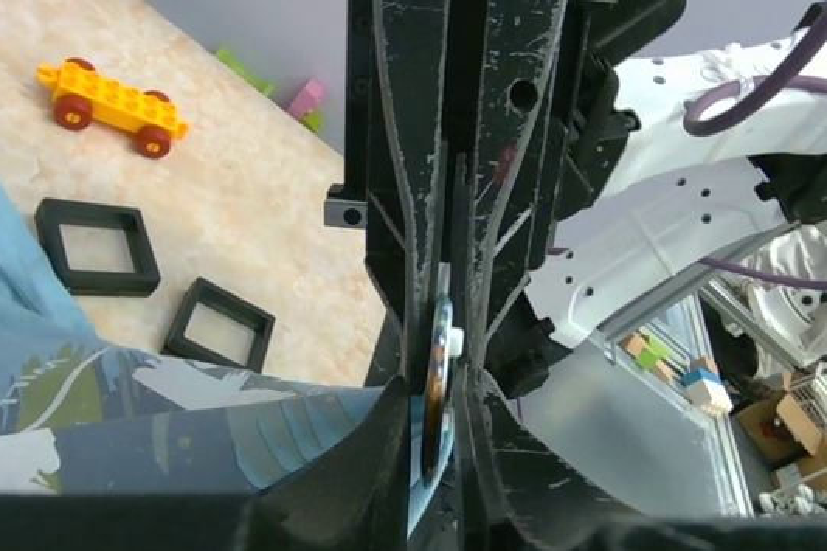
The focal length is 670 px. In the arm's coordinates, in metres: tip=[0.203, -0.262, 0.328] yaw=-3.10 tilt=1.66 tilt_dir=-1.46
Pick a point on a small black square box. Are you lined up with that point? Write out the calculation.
Small black square box: at (58, 211)
Going straight down, the gripper lands at: (440, 385)
Error right in the image: about -0.120 m
Error up in the image: about 0.293 m
Image right, in the arm's axes = (cos(yaw), sin(yaw)) = (cos(-3.10), sin(-3.10)) = (-0.999, -0.042)
Image up, in the arm's axes = (-sin(yaw), cos(yaw)) = (0.042, -0.999)
Move = error right * image right + error up * image up = -0.120 * (-0.999, -0.042) + 0.293 * (0.042, -0.999) = (0.132, -0.288) m
Target = tip + move = (0.203, -0.262) + (0.132, -0.288) = (0.335, -0.550) m
Length of the move = sqrt(0.132^2 + (-0.288)^2) = 0.317 m
Lined up (within 0.02 m)? 0.317 >= 0.02, so no
